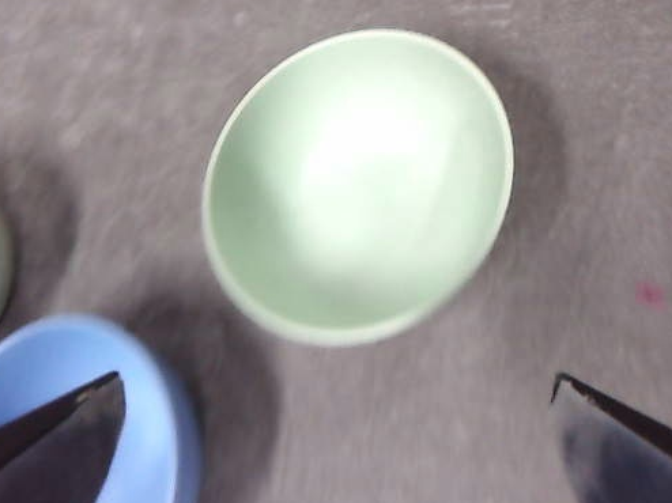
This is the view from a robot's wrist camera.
The camera is separated from the blue bowl at (143, 476) by 0.310 meters.
Between pixel (455, 53) and the blue bowl at (143, 476), the distance is 0.251 meters.
In camera coordinates, pixel (275, 430) has a depth of 0.297 meters.
From the viewpoint, pixel (312, 136) is farther than pixel (353, 320) by approximately 0.059 meters.
Comparing pixel (455, 53) with pixel (188, 268), the object at greater depth is pixel (188, 268).
